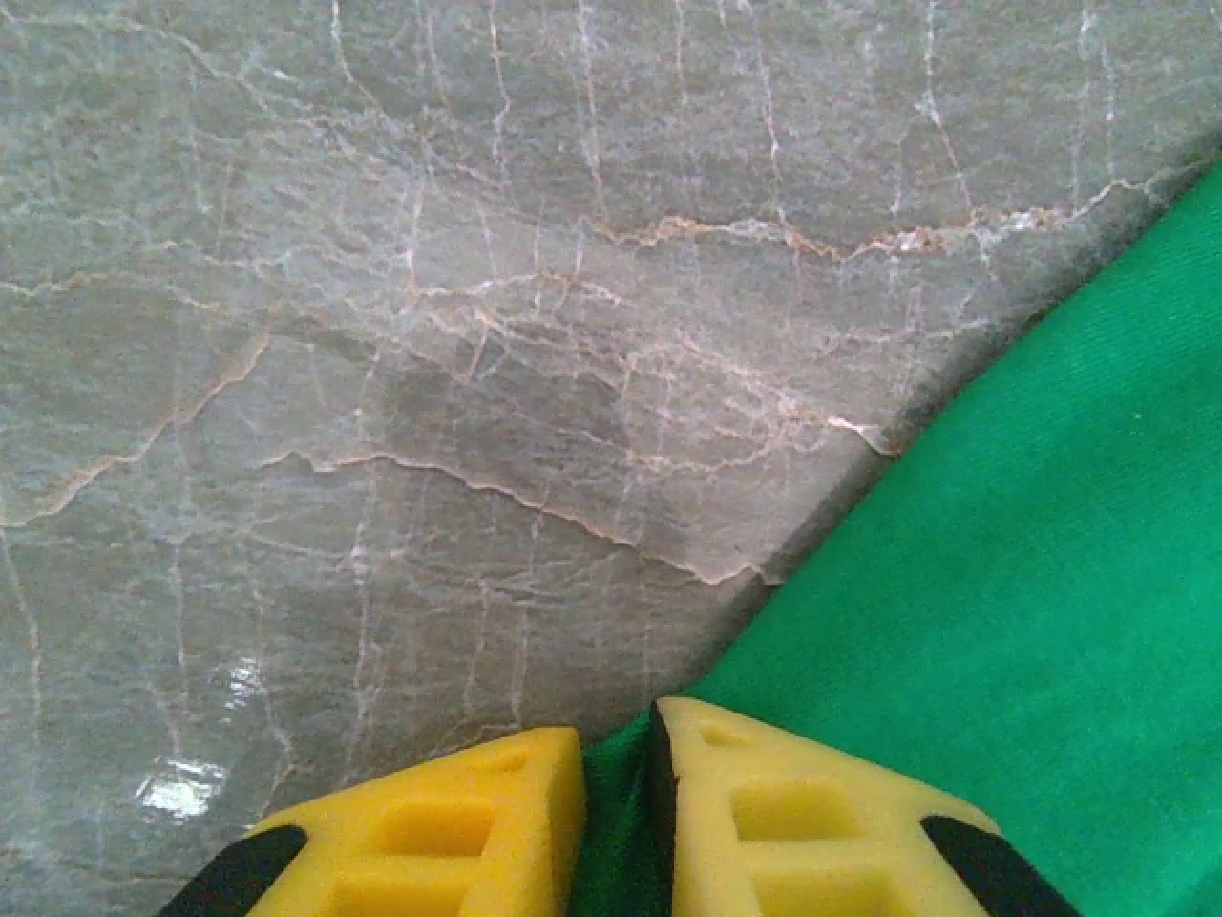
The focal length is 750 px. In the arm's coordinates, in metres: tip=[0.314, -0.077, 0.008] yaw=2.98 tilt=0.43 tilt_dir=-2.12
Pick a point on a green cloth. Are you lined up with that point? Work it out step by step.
Green cloth: pixel (999, 635)
Going straight down, the gripper lands at: (611, 738)
Offset right in the picture ≈ 0.049 m
Offset up in the picture ≈ 0.012 m
Picture right, in the arm's axes = (cos(yaw), sin(yaw)) = (cos(2.98), sin(2.98)) = (-0.987, 0.161)
Picture up, in the arm's axes = (-sin(yaw), cos(yaw)) = (-0.161, -0.987)
Move = offset right × picture right + offset up × picture up = 0.049 × (-0.987, 0.161) + 0.012 × (-0.161, -0.987) = (-0.050, -0.004) m
Goal = tip + move = (0.314, -0.077) + (-0.050, -0.004) = (0.264, -0.081) m
Distance to move = √((-0.050)² + (-0.004)²) = 0.050 m
Lined up (within 0.02 m)? 0.050 ≥ 0.02, so no
